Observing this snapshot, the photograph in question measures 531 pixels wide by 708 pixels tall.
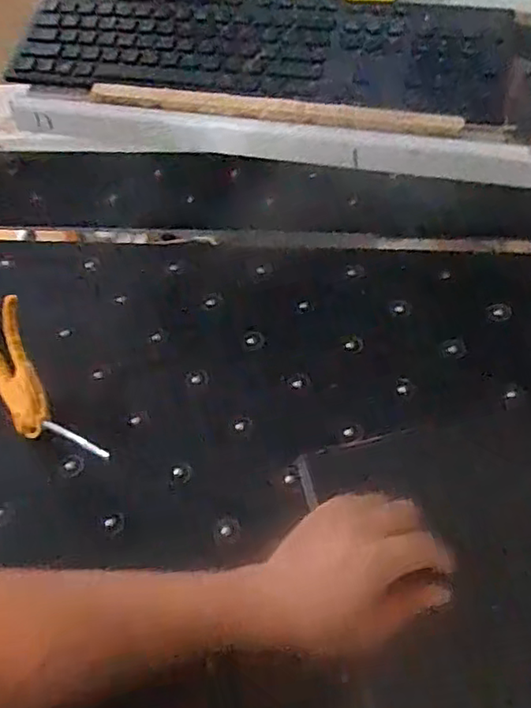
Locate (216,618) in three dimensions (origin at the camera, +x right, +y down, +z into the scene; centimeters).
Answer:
(-3.3, 17.9, 41.1)

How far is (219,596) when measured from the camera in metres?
0.417

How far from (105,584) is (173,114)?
0.401 meters

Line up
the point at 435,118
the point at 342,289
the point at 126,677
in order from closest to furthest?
the point at 126,677
the point at 435,118
the point at 342,289

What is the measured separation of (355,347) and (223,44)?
31.4cm

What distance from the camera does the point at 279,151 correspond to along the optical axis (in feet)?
1.791

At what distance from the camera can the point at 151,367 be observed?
0.632 metres

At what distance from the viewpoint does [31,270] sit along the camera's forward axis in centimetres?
72.5

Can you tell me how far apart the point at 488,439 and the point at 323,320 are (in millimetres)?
207

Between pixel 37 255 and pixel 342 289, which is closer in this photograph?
pixel 342 289

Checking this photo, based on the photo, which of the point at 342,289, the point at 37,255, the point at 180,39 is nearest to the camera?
the point at 180,39

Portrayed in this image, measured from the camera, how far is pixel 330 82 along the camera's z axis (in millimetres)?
536

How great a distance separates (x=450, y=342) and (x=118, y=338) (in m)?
0.343

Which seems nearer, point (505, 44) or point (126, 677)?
point (126, 677)

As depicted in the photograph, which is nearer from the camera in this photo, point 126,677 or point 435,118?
point 126,677

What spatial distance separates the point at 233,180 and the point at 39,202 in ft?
0.865

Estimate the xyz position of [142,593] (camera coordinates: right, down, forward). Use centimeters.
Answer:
(-8.4, 16.3, 41.3)

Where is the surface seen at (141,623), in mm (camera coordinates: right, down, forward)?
(-82, 178, 403)

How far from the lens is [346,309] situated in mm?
643

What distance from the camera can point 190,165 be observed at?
761 mm

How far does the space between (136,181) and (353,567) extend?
56.0cm

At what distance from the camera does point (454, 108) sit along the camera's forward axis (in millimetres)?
506

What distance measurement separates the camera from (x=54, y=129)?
0.599 meters
